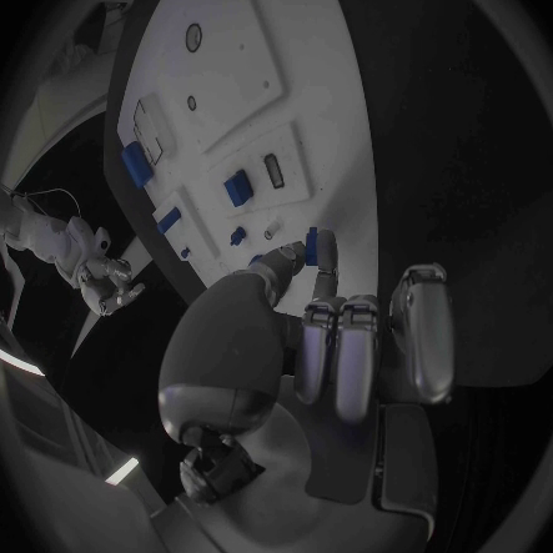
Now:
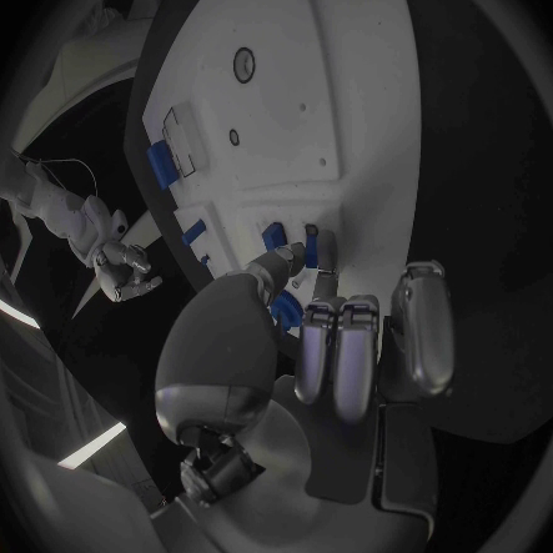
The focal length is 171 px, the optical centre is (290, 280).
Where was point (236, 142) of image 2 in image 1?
[194, 107]
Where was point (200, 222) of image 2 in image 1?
[174, 210]
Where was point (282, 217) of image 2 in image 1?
[243, 162]
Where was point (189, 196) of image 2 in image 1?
[163, 190]
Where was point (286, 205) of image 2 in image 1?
[244, 146]
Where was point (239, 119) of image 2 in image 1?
[194, 84]
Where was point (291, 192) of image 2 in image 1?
[247, 134]
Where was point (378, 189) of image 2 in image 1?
[324, 90]
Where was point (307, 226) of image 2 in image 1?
[266, 158]
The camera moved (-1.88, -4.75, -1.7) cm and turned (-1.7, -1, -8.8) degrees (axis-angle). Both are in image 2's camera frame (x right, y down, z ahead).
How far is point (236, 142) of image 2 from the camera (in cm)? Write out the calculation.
Same point in image 1: (194, 107)
Lens distortion: too large to triangulate
Estimated depth ≈ 12.5 cm
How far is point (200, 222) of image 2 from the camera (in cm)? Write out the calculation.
Same point in image 1: (174, 210)
Lens distortion: too large to triangulate
Estimated depth ≈ 23.0 cm
